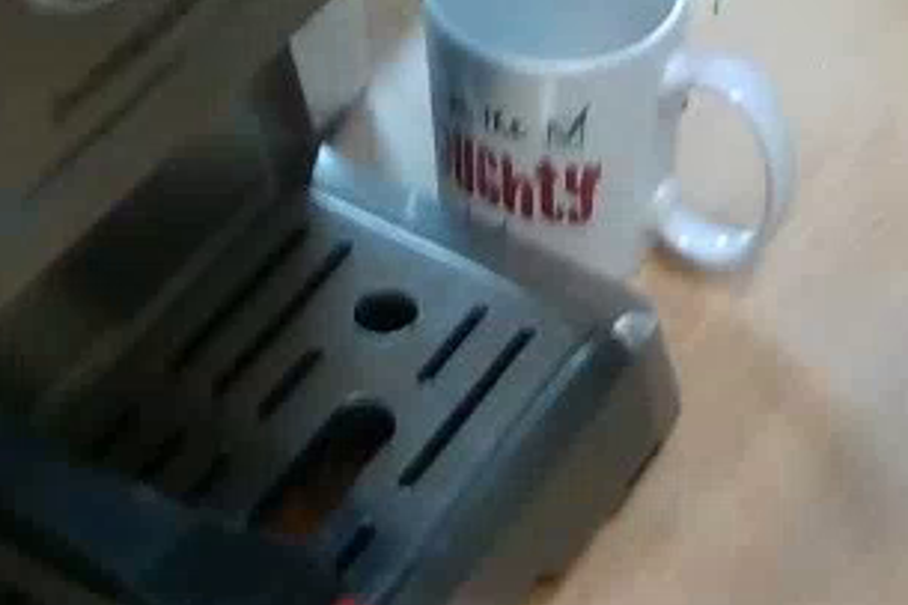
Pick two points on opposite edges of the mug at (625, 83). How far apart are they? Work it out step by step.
Physical size ≈ 9.9 cm
Endpoints: (433, 98), (760, 74)
Apparent size = √((760 - 433)² + (98 - 74)²) = 328 px
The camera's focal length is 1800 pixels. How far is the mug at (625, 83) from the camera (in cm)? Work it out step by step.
Distance from the camera = focal length · physical size / apparent size = 1800 · 9.9 / 328 = 54.3 cm
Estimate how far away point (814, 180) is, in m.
0.629
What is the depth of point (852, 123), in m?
0.646
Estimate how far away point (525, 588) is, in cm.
50.3
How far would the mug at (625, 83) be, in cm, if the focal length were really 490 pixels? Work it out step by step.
Distance from the camera = focal length · physical size / apparent size = 490 · 9.9 / 328 = 14.8 cm
